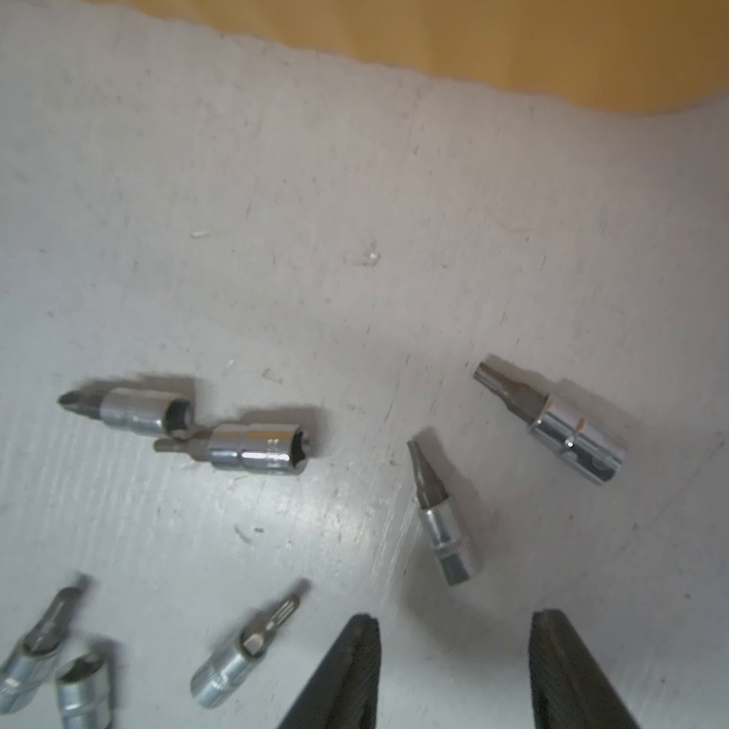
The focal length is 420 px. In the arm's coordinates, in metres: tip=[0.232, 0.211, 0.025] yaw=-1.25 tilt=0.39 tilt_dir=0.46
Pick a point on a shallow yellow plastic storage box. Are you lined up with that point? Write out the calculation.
Shallow yellow plastic storage box: pixel (426, 35)
Spot straight below the gripper: (437, 592)
Error right in the picture: about -0.003 m
Error up in the picture: about 0.117 m
Picture right, in the arm's axes = (cos(yaw), sin(yaw)) = (cos(-1.25), sin(-1.25)) = (0.315, -0.949)
Picture up, in the arm's axes = (-sin(yaw), cos(yaw)) = (0.949, 0.315)
Move = error right * picture right + error up * picture up = -0.003 * (0.315, -0.949) + 0.117 * (0.949, 0.315) = (0.110, 0.040) m
Target = tip + move = (0.232, 0.211) + (0.110, 0.040) = (0.342, 0.251) m
Length of the move = sqrt(0.110^2 + 0.040^2) = 0.117 m
Lined up (within 0.02 m)? 0.117 >= 0.02, so no
